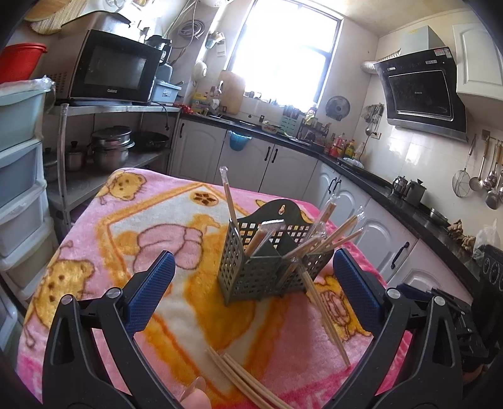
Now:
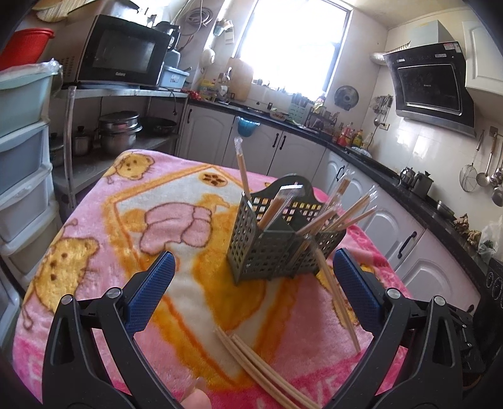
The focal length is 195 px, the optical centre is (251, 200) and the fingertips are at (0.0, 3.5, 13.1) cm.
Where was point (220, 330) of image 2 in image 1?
[211, 350]
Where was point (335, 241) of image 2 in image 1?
[324, 261]
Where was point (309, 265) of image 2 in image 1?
[298, 284]
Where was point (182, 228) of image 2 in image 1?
[174, 250]
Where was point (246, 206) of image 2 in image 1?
[234, 232]
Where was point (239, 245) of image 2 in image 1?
[228, 269]
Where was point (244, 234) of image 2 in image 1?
[232, 259]
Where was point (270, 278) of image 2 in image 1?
[260, 298]
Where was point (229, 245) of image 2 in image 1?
[219, 268]
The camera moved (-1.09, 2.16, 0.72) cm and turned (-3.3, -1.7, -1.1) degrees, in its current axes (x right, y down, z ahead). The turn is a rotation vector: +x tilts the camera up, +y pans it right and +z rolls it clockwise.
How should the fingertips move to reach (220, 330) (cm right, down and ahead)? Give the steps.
In image 1: (211, 350)
Lens distortion: too large to triangulate
Estimated depth ≈ 20.2 cm
Right of the camera ≈ -3.9 cm
Down from the camera ≈ 16.3 cm
From the fingertips = (right, down, depth) − fingertips = (-3.9, 16.3, 20.2) − (0.0, 3.5, 13.1) = (-3.9, 12.8, 7.1) cm
Would the fingertips close on that exact spot? no
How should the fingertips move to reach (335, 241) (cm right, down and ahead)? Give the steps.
In image 1: (324, 261)
Lens distortion: too large to triangulate
Estimated depth ≈ 31.4 cm
Right of the camera ≈ 14.9 cm
Down from the camera ≈ 7.2 cm
From the fingertips = (right, down, depth) − fingertips = (14.9, 7.2, 31.4) − (0.0, 3.5, 13.1) = (14.9, 3.7, 18.3) cm
Would the fingertips close on that exact spot? no
